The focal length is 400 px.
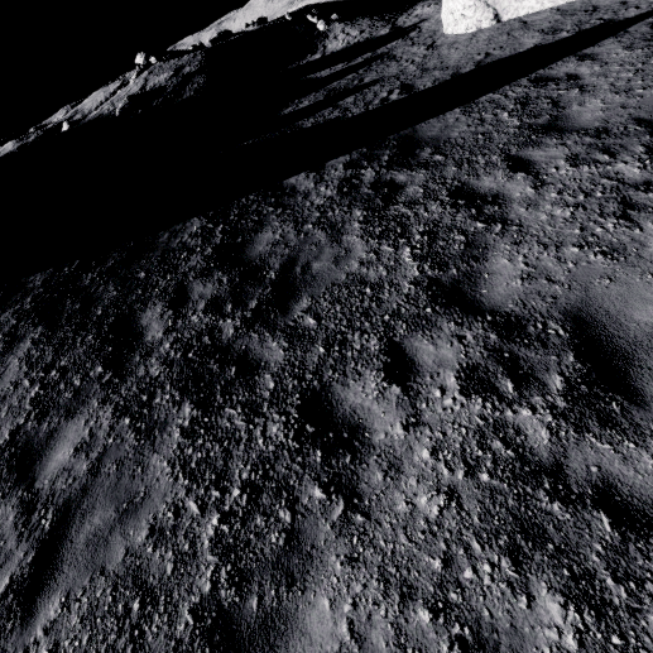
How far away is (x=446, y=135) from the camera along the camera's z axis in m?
7.74

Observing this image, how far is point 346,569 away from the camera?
3.20m

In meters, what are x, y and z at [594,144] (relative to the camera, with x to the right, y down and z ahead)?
(4.00, -2.71, 5.83)

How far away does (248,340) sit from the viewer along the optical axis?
557 cm

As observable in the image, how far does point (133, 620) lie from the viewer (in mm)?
3539

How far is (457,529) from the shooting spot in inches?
121

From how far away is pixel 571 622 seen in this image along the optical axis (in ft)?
8.00

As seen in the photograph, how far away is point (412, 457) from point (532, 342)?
169 cm

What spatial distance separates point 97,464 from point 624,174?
24.8ft

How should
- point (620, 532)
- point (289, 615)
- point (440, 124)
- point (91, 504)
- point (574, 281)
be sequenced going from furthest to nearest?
point (440, 124), point (91, 504), point (574, 281), point (289, 615), point (620, 532)

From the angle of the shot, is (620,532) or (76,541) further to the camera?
(76,541)

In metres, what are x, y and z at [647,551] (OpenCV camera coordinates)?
(2.16, 1.51, 2.52)

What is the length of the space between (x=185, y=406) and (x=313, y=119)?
9.15 metres

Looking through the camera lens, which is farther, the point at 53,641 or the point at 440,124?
the point at 440,124

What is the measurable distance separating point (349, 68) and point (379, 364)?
13.6m

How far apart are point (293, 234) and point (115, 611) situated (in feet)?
18.1

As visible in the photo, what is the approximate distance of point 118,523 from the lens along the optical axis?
4273 millimetres

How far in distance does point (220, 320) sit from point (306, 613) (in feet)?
13.3

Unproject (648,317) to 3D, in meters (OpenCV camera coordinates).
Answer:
(3.07, -0.08, 3.64)

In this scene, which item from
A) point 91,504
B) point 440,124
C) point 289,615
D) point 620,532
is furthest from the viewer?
point 440,124

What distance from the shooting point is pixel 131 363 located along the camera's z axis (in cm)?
609

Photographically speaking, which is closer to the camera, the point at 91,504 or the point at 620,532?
the point at 620,532

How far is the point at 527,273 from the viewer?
461 cm
